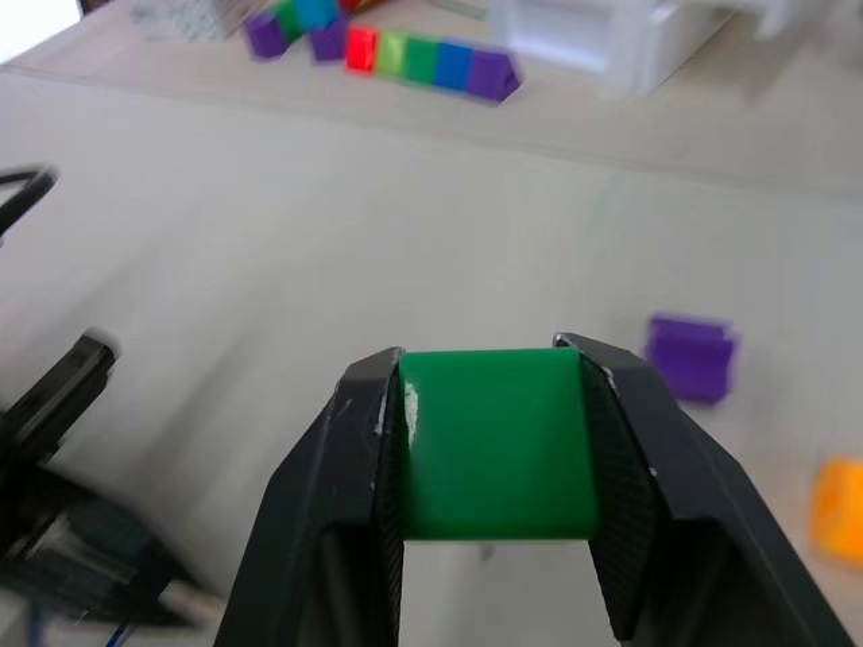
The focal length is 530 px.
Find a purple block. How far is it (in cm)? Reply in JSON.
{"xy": [689, 357], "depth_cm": 19.7}
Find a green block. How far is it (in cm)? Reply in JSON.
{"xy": [496, 441], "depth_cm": 7.8}
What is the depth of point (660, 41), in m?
0.352
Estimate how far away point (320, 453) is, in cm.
6.6
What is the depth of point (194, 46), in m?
0.555
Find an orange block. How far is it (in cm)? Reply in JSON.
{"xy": [839, 507], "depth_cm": 15.9}
